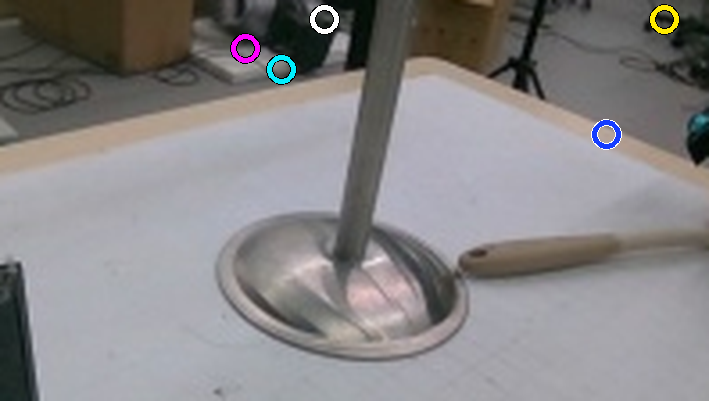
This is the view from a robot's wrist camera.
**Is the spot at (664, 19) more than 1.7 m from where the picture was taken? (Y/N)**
Y

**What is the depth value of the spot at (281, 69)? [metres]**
2.54 m

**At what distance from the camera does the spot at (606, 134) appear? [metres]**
0.78 m

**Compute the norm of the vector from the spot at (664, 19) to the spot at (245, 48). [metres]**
2.17 m

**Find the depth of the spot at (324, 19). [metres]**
2.59 m

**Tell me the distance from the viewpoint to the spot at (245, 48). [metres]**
2.67 m

